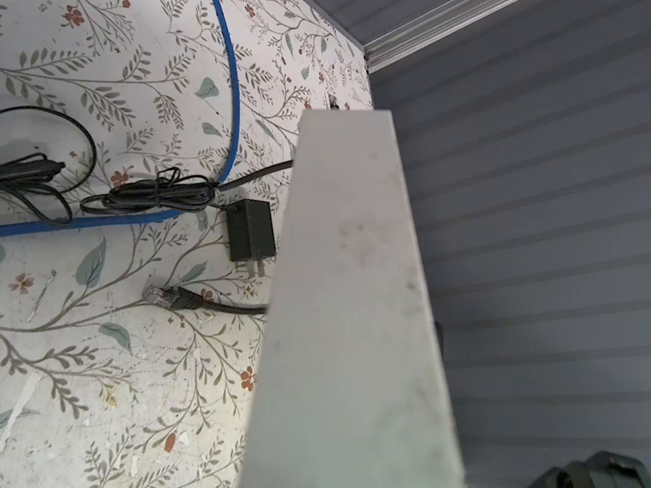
[request] Say whether the point at (81, 23) sits closer to the lens than the point at (626, 21) does.
[reply] Yes
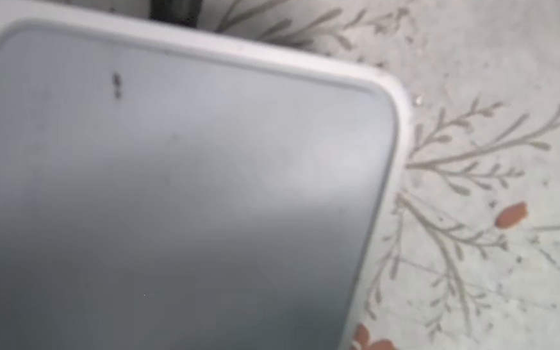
[request] Say whether the point at (363, 251) sits closer to the lens than the point at (119, 85) does.
[reply] No
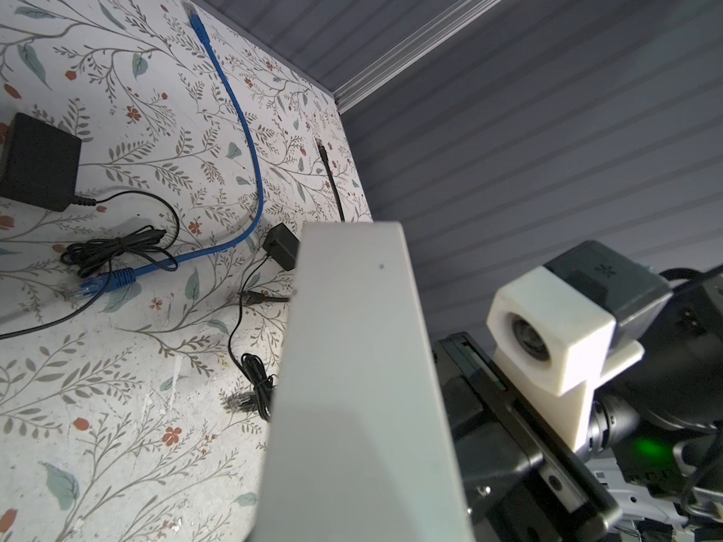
[request] Say whether the point at (419, 135) sits closer to the lens than the point at (241, 61) does.
[reply] No
